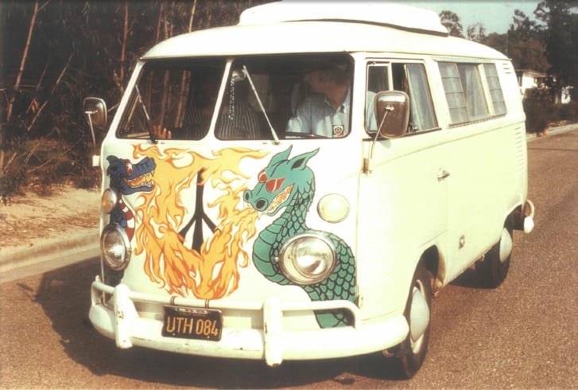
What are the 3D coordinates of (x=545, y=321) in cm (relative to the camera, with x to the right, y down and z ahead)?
(205, 101, 654)

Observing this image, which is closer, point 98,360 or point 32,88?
point 98,360

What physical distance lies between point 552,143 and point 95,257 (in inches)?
985

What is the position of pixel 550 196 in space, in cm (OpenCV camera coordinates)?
(455, 3, 1424)

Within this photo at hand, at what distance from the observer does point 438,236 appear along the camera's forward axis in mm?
5457

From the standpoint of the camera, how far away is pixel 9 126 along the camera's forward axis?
36.7 ft

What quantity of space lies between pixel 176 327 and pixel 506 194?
3952 mm

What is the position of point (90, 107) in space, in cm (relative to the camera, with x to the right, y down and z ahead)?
(-134, -59, 554)

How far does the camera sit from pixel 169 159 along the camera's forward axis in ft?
16.0

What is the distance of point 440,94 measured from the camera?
5.80m

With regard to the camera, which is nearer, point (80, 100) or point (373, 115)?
point (373, 115)

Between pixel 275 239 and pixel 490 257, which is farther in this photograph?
pixel 490 257

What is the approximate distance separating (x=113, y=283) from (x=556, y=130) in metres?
40.3

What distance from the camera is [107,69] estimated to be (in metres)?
12.9

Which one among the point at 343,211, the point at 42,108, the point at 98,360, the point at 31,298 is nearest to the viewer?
the point at 343,211

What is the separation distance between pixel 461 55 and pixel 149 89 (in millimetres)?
2616

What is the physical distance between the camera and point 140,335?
4668 millimetres

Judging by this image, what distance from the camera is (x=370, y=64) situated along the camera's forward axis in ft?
16.2

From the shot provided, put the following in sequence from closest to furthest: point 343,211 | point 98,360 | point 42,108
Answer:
point 343,211 → point 98,360 → point 42,108

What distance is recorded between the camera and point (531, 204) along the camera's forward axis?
28.9 ft

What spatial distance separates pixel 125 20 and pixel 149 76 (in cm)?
757

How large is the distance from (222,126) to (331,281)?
1215 millimetres

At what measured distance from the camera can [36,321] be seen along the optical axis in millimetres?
6660
